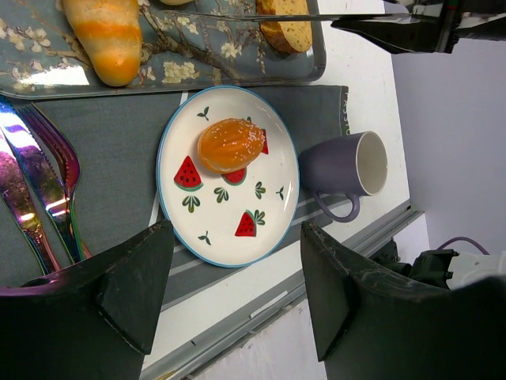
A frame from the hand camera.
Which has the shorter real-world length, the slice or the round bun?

the slice

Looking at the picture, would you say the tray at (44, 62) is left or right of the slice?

left

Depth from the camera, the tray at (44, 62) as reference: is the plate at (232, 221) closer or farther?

farther

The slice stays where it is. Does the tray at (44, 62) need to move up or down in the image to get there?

down

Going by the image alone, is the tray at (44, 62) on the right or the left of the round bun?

left

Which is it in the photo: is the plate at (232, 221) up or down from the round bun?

down

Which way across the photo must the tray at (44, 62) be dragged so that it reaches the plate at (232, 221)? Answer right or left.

right

